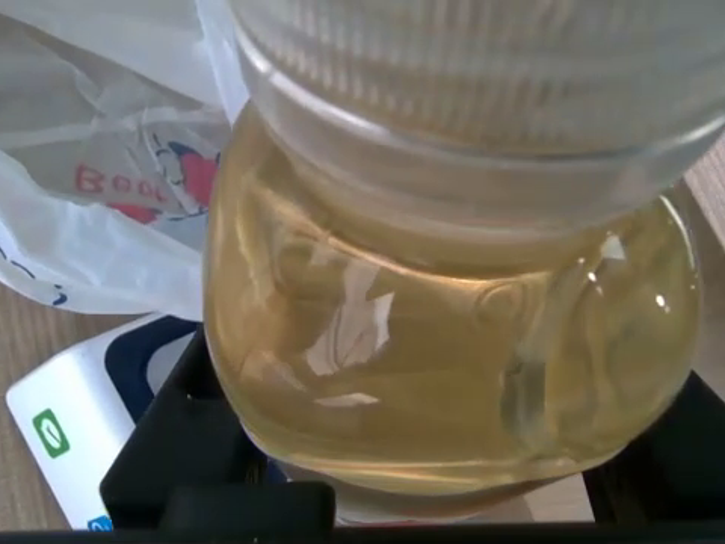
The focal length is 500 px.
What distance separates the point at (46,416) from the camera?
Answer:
Around 16.7 centimeters
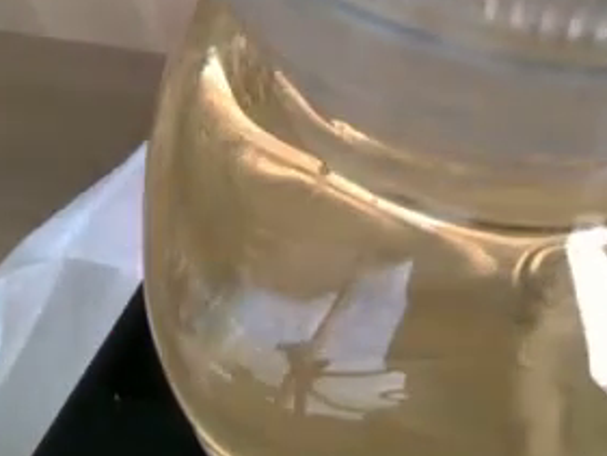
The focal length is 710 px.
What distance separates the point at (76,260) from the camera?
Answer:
Around 39.5 centimeters
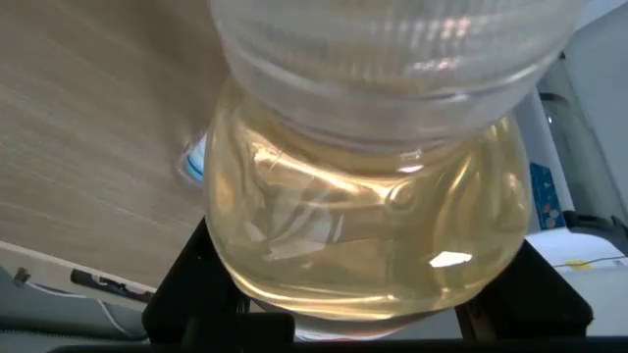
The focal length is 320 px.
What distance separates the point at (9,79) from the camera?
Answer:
Around 30.4 centimeters
